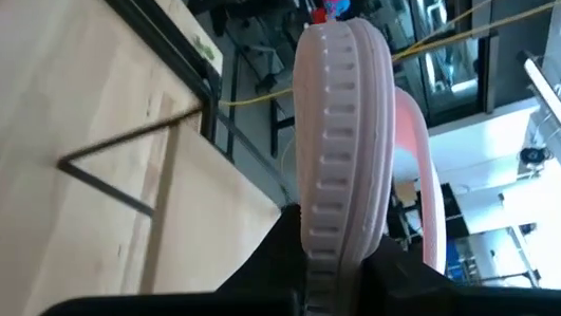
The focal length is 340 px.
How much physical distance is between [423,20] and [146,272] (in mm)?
4553

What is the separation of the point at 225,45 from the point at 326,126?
317.7 cm

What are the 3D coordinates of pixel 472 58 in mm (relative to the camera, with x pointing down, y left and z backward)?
(-1442, -2795, -4875)

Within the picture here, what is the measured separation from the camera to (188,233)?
26.0 centimetres

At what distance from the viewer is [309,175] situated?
73 millimetres

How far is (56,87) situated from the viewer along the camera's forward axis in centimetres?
36.6

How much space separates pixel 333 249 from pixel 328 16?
2630 mm

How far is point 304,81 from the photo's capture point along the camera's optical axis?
0.250 ft

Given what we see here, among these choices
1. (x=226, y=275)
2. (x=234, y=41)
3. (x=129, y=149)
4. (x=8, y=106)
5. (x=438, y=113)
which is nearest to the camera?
(x=226, y=275)

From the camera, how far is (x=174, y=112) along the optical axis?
21.62 inches

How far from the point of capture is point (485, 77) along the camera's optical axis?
188.55 inches

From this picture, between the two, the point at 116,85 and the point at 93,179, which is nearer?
the point at 93,179

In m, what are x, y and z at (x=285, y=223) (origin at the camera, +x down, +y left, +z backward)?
(0.018, -0.002, -0.092)

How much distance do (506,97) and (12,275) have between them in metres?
5.978

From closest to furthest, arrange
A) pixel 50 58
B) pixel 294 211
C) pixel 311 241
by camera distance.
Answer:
pixel 311 241, pixel 294 211, pixel 50 58

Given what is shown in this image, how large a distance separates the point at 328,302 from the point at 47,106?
0.377 meters

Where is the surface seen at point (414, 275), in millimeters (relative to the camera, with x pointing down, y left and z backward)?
(22, -25, -63)

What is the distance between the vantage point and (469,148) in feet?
17.476

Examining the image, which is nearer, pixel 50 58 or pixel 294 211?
pixel 294 211

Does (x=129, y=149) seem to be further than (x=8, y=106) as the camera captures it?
Yes

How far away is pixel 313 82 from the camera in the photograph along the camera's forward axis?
0.239ft

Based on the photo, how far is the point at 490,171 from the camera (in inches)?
207.59
